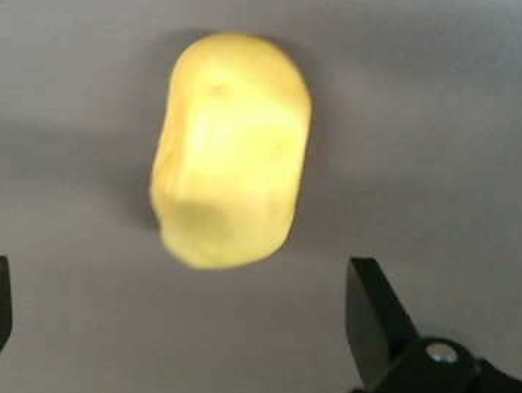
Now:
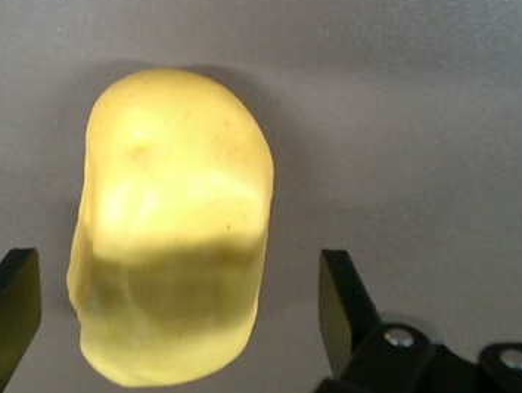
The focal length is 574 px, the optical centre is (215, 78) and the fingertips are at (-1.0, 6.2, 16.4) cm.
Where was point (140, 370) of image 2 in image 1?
[210, 251]
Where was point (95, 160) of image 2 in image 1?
[182, 95]
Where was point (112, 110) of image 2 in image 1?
[198, 62]
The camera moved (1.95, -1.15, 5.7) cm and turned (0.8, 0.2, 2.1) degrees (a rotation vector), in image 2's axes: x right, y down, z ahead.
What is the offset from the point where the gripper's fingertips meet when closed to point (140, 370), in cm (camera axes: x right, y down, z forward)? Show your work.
Match in image 1: (210, 251)
Lens distortion: small
With the camera's turn undone = (210, 251) rotated by (-0.8, -0.2, -2.1) degrees = (214, 260)
Shift in y = 260 - 370 = -110 px
Pixels from centre = 260 - 78 = 182 px
Depth = (focal length * move down - pixels from centre * move ahead) / shift = (574 * (-1.15) - 182 * 5.7) / (-110) = (-660.1 - 1037.4) / (-110) = -1697.5 / (-110) = 15.4 cm
Right of the camera = (x - centre x) * depth / focal length = (140 - 215) * 15.4 / 574 = -2.0 cm
Down from the camera = (y - centre y) * depth / focal length = (370 - 78) * 15.4 / 574 = 7.8 cm
Offset = (right, down, depth) - fingertips = (-2.0, 7.8, 15.4) - (-1.0, 6.2, 16.4) = (-1.0, 1.6, -1.0) cm
If I closed now, would that point be between the fingertips? maybe
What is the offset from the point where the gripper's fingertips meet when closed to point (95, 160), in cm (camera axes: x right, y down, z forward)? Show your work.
Match in image 1: (182, 95)
Lens distortion: small
With the camera's turn undone = (182, 95) rotated by (-0.8, -0.2, -2.1) degrees = (181, 104)
Shift in x = 181 - 95 = 86 px
Pixels from centre = 181 - 215 = -34 px
Depth = (focal length * move right - pixels from centre * move ahead) / shift = (574 * 1.95 - (-34) * 5.7) / 86 = (1119.3 - (-193.8)) / 86 = 1313.1 / 86 = 15.3 cm
Right of the camera = (x - centre x) * depth / focal length = (95 - 215) * 15.3 / 574 = -3.2 cm
Down from the camera = (y - centre y) * depth / focal length = (160 - 78) * 15.3 / 574 = 2.2 cm
Offset = (right, down, depth) - fingertips = (-3.2, 2.2, 15.3) - (-1.0, 6.2, 16.4) = (-2.2, -4.0, -1.1) cm
If I closed now, would that point be between the fingertips? no
